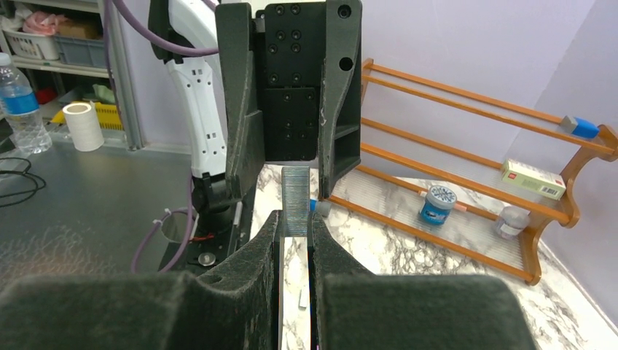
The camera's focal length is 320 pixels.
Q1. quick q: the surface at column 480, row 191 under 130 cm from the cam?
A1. yes

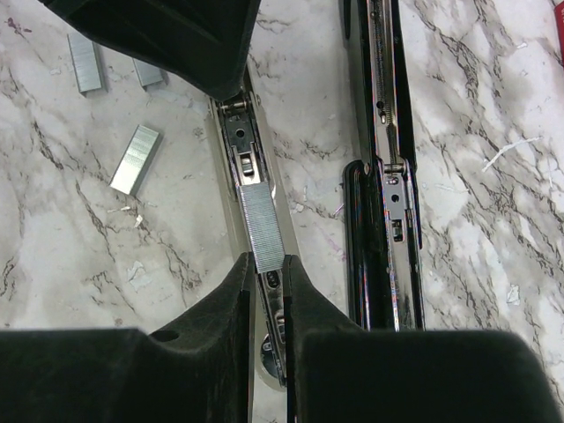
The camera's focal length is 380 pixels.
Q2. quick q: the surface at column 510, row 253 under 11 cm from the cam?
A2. no

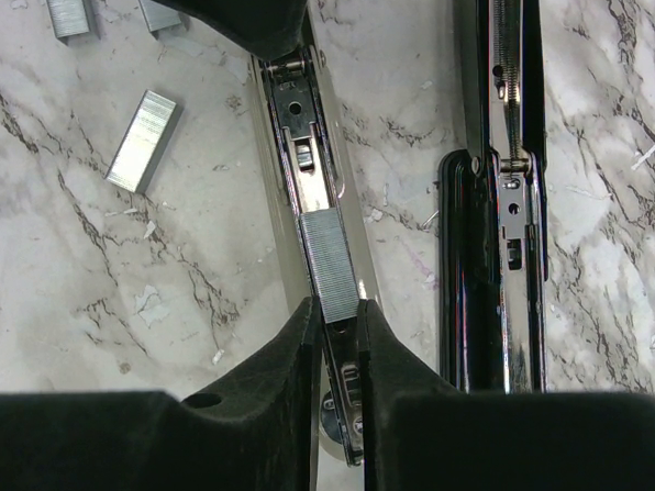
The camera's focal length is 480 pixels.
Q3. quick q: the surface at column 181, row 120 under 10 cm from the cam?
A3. no

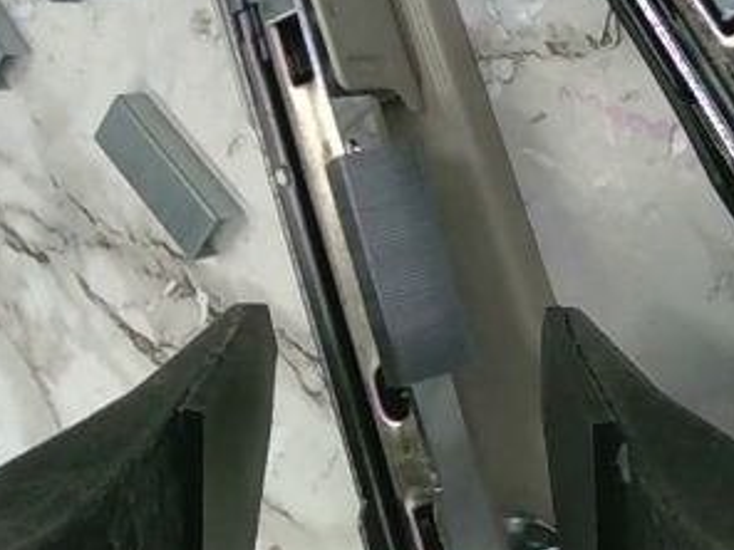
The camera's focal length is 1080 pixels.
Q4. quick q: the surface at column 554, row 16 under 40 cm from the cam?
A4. yes

